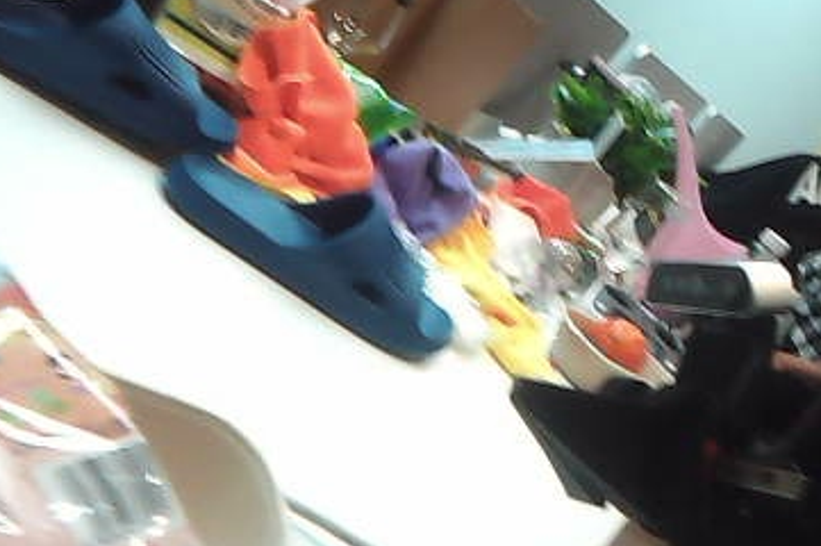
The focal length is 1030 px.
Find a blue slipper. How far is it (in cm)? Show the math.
Pixel: (333, 251)
Opposite edges: (201, 154), (450, 322)
Span in the image = sqrt((450 - 201)^2 + (322 - 154)^2) = 300 px
Real span: about 25.7 cm
Distance from the camera = focal length * real span / span in the image = 1030 * 25.7 / 300 = 88.2 cm
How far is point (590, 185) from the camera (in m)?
1.560
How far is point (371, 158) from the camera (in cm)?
105.5
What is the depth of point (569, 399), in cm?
43.3
